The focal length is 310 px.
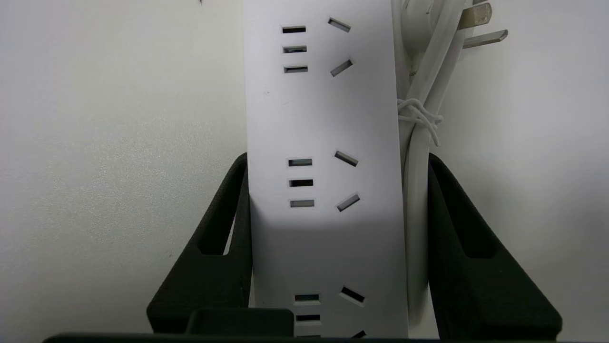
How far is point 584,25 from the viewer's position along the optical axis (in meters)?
0.152

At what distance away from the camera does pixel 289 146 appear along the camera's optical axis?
10.0 centimetres

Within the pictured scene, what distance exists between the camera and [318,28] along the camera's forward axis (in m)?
0.101

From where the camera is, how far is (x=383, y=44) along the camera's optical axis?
0.100m

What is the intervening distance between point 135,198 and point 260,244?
6.5cm

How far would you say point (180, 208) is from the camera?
131mm

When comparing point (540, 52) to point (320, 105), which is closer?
point (320, 105)

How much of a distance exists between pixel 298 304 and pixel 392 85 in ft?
0.252

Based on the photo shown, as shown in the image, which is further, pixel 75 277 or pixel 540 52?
pixel 540 52

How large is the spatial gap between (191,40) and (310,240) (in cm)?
10.0

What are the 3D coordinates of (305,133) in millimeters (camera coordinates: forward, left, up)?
(100, 0, 13)

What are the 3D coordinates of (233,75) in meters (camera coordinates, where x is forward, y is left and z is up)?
(0.134, 0.032, 0.043)

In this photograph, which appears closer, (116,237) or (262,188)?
(262,188)

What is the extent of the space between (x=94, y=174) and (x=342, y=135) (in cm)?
10.5

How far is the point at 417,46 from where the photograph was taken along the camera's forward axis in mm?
115

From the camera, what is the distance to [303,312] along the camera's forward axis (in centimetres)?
9.9

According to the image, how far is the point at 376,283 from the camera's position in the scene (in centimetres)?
9.8

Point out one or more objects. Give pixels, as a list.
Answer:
- bundled cord (418, 143)
